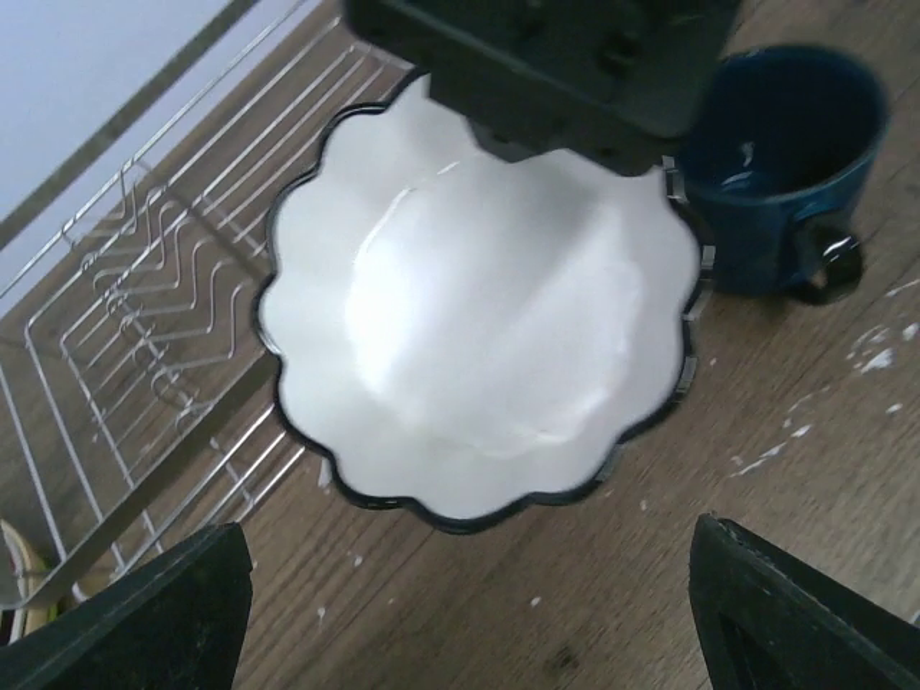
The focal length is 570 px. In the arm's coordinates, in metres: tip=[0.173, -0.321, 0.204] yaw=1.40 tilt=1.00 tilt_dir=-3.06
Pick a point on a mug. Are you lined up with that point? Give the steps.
Mug: at (778, 151)
Where the gripper would land if it went straight down: (623, 627)
Offset right in the image ≈ 0.116 m
Offset up in the image ≈ 0.221 m
Image right, in the arm's axes = (cos(yaw), sin(yaw)) = (cos(1.40), sin(1.40)) = (0.170, 0.985)
Image up, in the arm's axes = (-sin(yaw), cos(yaw)) = (-0.985, 0.170)
Move = offset right × image right + offset up × image up = 0.116 × (0.170, 0.985) + 0.221 × (-0.985, 0.170) = (-0.198, 0.152) m
Target = tip + move = (0.173, -0.321) + (-0.198, 0.152) = (-0.025, -0.169) m
Length of the move = √((-0.198)² + 0.152²) = 0.250 m
Lined up (within 0.02 m)? 0.250 ≥ 0.02, so no
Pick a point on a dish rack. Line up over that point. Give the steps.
Dish rack: at (145, 437)
Where the gripper would land if it went straight down: (623, 627)
Offset right in the image ≈ -0.330 m
Offset up in the image ≈ 0.136 m
Image right, in the arm's axes = (cos(yaw), sin(yaw)) = (cos(1.40), sin(1.40)) = (0.170, 0.985)
Image up, in the arm's axes = (-sin(yaw), cos(yaw)) = (-0.985, 0.170)
Move = offset right × image right + offset up × image up = -0.330 × (0.170, 0.985) + 0.136 × (-0.985, 0.170) = (-0.190, -0.302) m
Target = tip + move = (0.173, -0.321) + (-0.190, -0.302) = (-0.017, -0.623) m
Length of the move = √((-0.190)² + (-0.302)²) = 0.357 m
Already lined up (within 0.02 m)? 0.357 ≥ 0.02, so no
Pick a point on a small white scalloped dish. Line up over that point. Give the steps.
Small white scalloped dish: at (470, 315)
Where the gripper would land if it went straight down: (623, 627)
Offset right in the image ≈ -0.024 m
Offset up in the image ≈ 0.095 m
Image right, in the arm's axes = (cos(yaw), sin(yaw)) = (cos(1.40), sin(1.40)) = (0.170, 0.985)
Image up, in the arm's axes = (-sin(yaw), cos(yaw)) = (-0.985, 0.170)
Move = offset right × image right + offset up × image up = -0.024 × (0.170, 0.985) + 0.095 × (-0.985, 0.170) = (-0.098, -0.007) m
Target = tip + move = (0.173, -0.321) + (-0.098, -0.007) = (0.075, -0.328) m
Length of the move = √((-0.098)² + (-0.007)²) = 0.098 m
Already lined up (within 0.02 m)? 0.098 ≥ 0.02, so no
